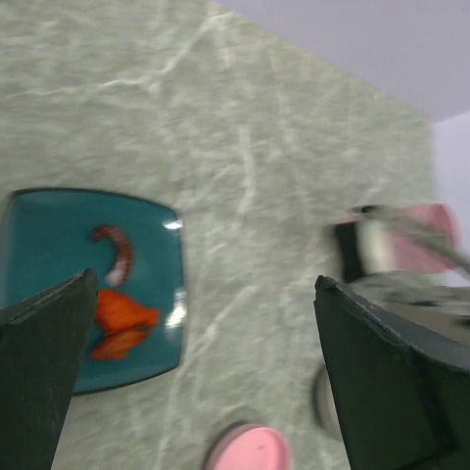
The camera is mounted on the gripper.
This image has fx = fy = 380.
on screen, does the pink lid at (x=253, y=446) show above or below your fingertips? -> below
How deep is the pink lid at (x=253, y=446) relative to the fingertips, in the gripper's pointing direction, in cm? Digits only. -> 1.8
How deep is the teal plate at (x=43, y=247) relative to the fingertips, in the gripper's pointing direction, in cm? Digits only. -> 12.4
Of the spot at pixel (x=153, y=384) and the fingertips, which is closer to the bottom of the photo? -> the spot at pixel (x=153, y=384)
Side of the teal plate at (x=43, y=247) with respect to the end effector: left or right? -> left
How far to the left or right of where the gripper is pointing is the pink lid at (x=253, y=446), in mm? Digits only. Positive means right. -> 46
